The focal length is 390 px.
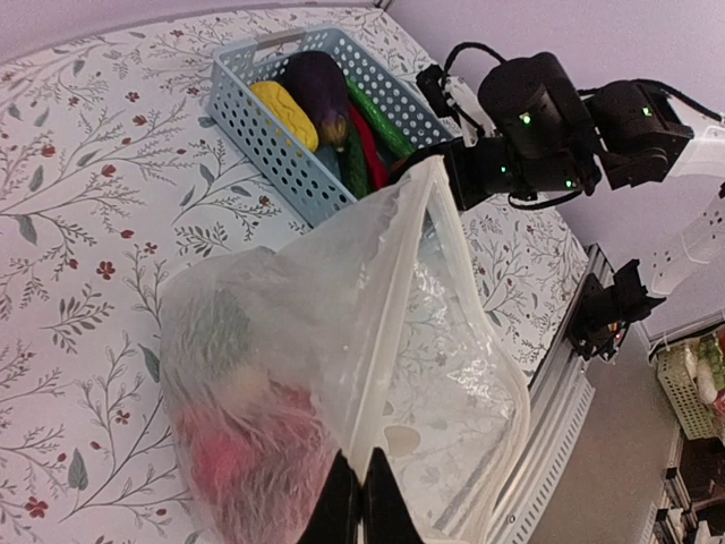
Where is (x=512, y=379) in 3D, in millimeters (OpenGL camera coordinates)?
(80, -58, -184)

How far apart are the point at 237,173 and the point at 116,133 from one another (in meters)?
0.143

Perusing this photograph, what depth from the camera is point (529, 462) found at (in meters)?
0.412

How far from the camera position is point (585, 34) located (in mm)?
550

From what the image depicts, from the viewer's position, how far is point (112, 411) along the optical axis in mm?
243

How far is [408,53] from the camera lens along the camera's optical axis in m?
0.681

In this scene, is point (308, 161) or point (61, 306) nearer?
point (61, 306)

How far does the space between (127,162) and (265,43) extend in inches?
7.80

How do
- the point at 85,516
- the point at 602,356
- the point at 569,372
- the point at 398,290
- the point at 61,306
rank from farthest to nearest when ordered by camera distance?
the point at 602,356, the point at 569,372, the point at 61,306, the point at 85,516, the point at 398,290

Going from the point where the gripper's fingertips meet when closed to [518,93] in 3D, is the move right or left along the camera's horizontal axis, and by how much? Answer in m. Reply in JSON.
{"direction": "right", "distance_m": 0.112}

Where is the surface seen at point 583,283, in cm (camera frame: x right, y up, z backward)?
(42.3, -3.2, -64.3)

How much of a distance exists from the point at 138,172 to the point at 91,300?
13.7 centimetres

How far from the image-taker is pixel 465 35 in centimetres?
71.0

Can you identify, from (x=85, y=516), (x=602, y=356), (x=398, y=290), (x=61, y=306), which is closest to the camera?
(x=398, y=290)

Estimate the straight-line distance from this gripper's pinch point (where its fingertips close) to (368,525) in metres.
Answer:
0.029

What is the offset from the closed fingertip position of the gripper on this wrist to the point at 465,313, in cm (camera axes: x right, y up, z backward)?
(5.0, 3.0, -8.6)

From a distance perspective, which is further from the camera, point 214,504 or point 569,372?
point 569,372

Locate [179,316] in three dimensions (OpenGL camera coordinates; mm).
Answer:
(-144, -40, -287)

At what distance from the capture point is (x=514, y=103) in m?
0.237

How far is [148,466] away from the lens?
0.789 feet

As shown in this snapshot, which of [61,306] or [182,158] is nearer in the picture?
[61,306]

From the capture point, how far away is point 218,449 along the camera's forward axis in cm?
24.9

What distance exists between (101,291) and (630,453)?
823 mm

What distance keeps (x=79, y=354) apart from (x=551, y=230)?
72.0cm

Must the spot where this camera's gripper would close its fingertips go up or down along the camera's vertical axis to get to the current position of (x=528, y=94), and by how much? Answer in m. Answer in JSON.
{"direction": "up", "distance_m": 0.171}

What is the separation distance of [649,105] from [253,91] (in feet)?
1.284

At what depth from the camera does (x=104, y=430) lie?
0.235 meters
